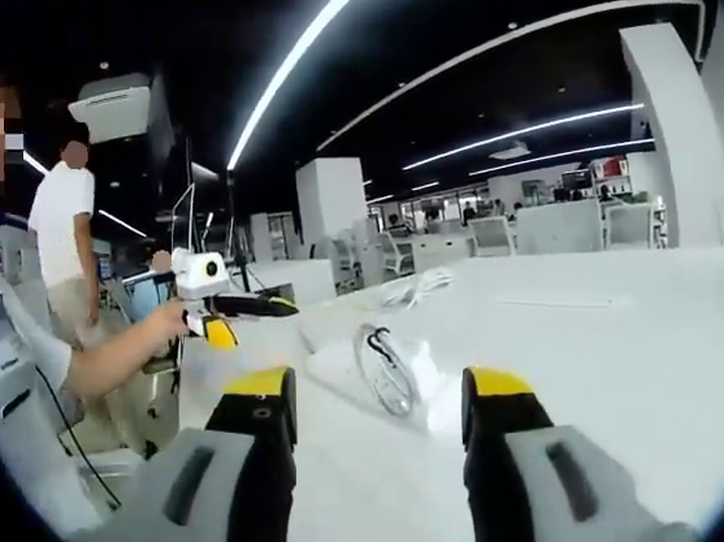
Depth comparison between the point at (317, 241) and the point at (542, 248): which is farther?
The point at (317, 241) sits farther back.
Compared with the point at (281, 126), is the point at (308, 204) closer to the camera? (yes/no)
no
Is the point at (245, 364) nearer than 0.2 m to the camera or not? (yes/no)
no
